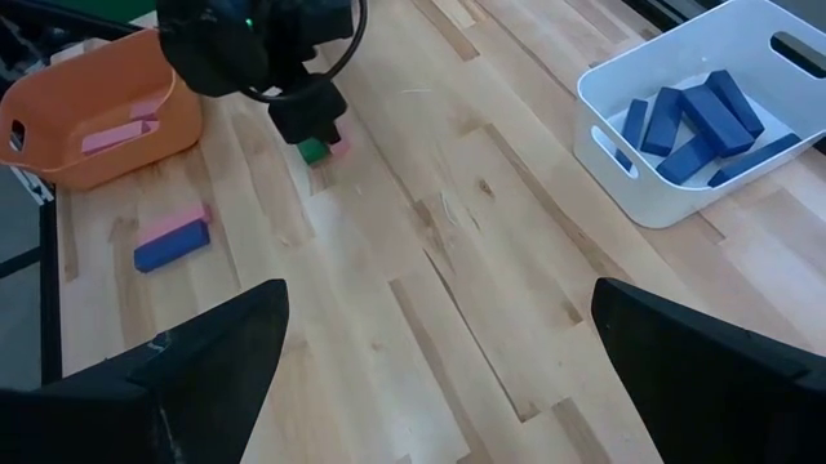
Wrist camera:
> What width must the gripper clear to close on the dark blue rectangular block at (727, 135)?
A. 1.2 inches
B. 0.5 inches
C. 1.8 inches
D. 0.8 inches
A.
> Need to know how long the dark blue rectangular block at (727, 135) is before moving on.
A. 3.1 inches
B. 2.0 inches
A.
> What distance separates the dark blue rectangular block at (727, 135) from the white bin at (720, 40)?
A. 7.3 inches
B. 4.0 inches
B.
